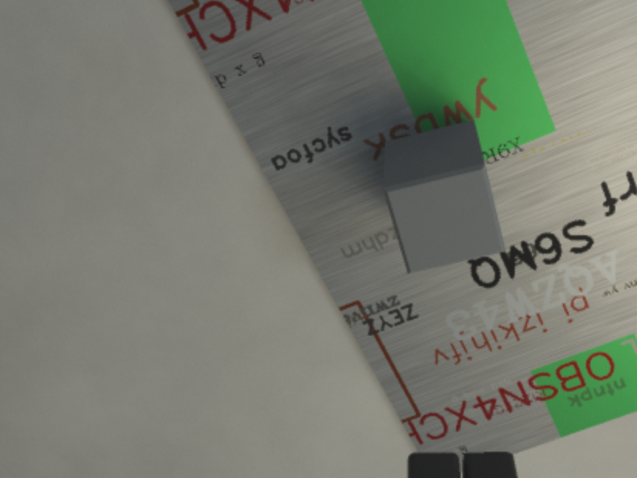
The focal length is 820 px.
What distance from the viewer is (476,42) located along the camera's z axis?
0.275 m

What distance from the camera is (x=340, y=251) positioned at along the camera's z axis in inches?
12.39

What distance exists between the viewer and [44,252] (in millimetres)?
330

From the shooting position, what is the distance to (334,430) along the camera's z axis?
35.5cm

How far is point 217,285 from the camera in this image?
0.329m

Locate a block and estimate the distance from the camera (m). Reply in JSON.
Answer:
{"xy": [441, 197], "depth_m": 0.251}

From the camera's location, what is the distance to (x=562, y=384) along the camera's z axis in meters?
0.332
